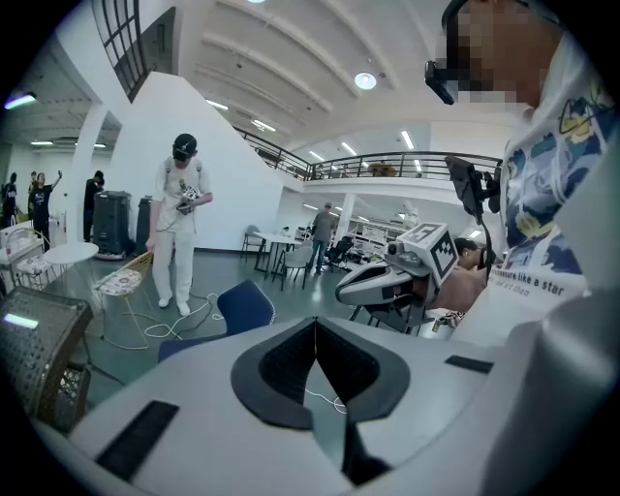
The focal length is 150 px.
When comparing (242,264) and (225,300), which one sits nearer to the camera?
(225,300)

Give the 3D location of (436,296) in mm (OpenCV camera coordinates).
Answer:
(175, 72, 165)

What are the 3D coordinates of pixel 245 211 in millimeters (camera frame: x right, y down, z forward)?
(-1686, -873, 3427)

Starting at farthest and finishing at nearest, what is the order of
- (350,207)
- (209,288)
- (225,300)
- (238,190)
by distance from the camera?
(350,207)
(238,190)
(209,288)
(225,300)

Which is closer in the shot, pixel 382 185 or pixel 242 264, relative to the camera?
pixel 242 264

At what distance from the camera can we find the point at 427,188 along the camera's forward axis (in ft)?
9.079

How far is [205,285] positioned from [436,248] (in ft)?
8.020

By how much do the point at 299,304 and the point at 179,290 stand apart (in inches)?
60.61

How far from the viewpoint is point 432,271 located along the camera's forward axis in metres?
0.159

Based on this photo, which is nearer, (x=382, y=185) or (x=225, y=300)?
(x=225, y=300)

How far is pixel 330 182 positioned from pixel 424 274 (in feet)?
17.224

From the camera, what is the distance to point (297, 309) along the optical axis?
194.5cm

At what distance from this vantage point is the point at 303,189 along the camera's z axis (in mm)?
5862

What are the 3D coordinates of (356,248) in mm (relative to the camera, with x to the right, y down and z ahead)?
(1289, 61, 4165)

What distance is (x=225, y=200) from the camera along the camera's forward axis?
9.864ft

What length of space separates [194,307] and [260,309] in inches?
55.73

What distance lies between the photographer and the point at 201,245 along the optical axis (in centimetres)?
290.9

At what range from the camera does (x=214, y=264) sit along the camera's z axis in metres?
2.551

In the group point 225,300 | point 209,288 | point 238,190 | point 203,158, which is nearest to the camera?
point 225,300

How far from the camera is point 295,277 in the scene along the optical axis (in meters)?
3.057

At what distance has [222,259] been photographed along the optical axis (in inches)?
116.12

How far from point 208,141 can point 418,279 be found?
3.960 m

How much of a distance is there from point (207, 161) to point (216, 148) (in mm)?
345
